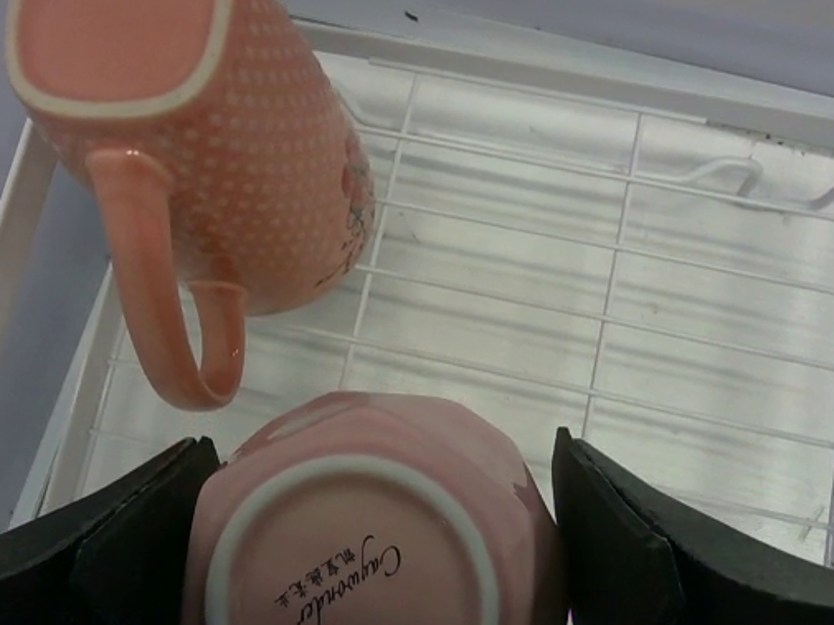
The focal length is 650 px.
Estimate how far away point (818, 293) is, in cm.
25.8
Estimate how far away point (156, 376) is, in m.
0.165
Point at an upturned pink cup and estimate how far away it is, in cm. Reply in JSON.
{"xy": [357, 591], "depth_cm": 10.3}
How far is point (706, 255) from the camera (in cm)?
26.5
